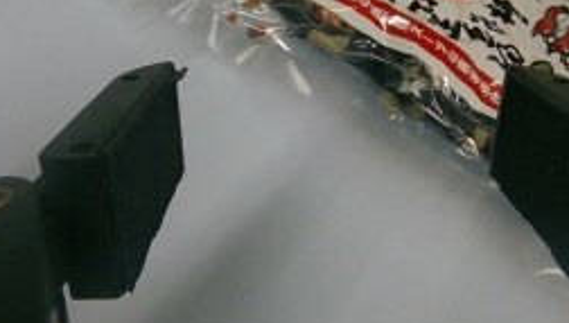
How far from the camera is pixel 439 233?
0.168m

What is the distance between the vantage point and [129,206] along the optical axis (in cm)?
8.1

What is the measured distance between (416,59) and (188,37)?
83 millimetres

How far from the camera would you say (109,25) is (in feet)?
0.548

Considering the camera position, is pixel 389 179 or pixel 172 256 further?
pixel 389 179

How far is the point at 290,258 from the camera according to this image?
0.151 m

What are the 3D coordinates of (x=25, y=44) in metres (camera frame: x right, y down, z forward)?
(-0.082, -0.037, 0.156)

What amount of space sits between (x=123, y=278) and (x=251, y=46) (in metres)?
0.117

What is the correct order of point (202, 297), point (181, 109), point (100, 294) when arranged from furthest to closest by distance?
1. point (181, 109)
2. point (202, 297)
3. point (100, 294)

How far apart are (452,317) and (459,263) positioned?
1.8cm

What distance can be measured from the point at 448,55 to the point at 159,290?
0.421ft

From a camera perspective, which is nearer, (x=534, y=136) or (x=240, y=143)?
(x=534, y=136)

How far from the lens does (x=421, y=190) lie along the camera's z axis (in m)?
0.174

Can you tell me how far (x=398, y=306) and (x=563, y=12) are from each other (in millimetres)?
163

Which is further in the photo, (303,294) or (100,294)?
(303,294)

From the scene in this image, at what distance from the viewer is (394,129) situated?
181 mm

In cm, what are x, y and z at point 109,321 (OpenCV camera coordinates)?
(-4.5, 4.1, 13.1)

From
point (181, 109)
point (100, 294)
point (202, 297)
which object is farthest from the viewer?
point (181, 109)

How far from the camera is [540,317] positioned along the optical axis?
0.166 m

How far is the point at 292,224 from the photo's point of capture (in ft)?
0.510

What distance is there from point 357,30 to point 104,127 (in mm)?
120

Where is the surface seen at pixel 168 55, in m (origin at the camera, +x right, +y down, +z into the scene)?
(-0.040, -0.037, 0.169)

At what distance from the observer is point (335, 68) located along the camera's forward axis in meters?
0.172
